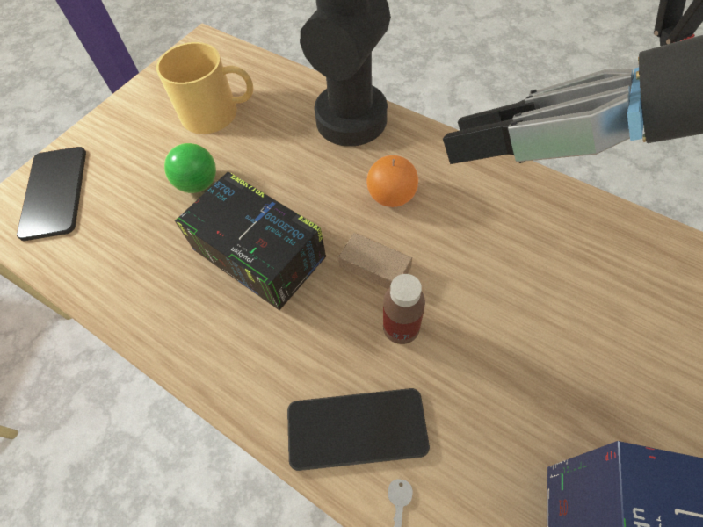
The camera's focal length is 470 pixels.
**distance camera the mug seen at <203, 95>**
0.659 metres

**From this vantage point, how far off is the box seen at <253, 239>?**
0.536 metres

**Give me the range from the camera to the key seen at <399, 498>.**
0.456 metres

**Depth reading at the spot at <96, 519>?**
1.264 metres

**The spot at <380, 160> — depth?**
0.601 metres

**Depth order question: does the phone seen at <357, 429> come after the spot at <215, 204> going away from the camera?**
no

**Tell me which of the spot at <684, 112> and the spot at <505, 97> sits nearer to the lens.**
the spot at <684, 112>

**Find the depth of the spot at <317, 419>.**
0.493 metres

